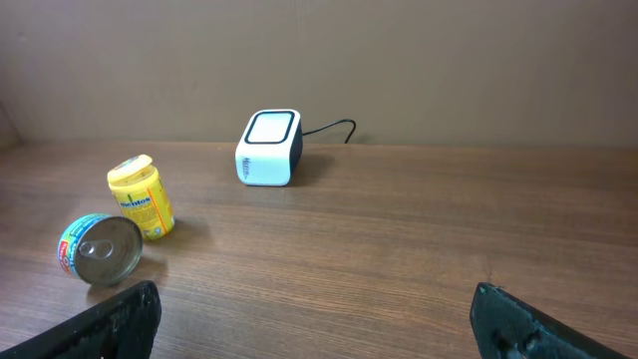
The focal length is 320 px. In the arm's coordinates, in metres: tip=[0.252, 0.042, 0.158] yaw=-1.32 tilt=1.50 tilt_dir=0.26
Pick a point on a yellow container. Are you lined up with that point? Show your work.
Yellow container: pixel (138, 189)
Spot straight below the gripper: below the image
Gap right in the image ≈ -0.225 m
Gap up in the image ≈ 0.263 m
Image right, in the arm's axes = (cos(yaw), sin(yaw)) = (cos(-1.32), sin(-1.32)) = (0.248, -0.969)
Image up, in the arm's axes = (-sin(yaw), cos(yaw)) = (0.969, 0.248)
Move = gap right × image right + gap up × image up = -0.225 × (0.248, -0.969) + 0.263 × (0.969, 0.248) = (0.199, 0.283) m
Goal = tip + move = (0.252, 0.042) + (0.199, 0.283) = (0.451, 0.325) m
Distance to move = √(0.199² + 0.283²) = 0.346 m
Lined up (within 0.02 m)? 0.346 ≥ 0.02, so no
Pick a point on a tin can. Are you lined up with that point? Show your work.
Tin can: pixel (101, 239)
Spot straight below the gripper: below the image
Gap right in the image ≈ -0.237 m
Gap up in the image ≈ 0.195 m
Image right, in the arm's axes = (cos(yaw), sin(yaw)) = (cos(-1.32), sin(-1.32)) = (0.248, -0.969)
Image up, in the arm's axes = (-sin(yaw), cos(yaw)) = (0.969, 0.248)
Move = gap right × image right + gap up × image up = -0.237 × (0.248, -0.969) + 0.195 × (0.969, 0.248) = (0.130, 0.278) m
Goal = tip + move = (0.252, 0.042) + (0.130, 0.278) = (0.382, 0.320) m
Distance to move = √(0.130² + 0.278²) = 0.307 m
Lined up (within 0.02 m)? 0.307 ≥ 0.02, so no
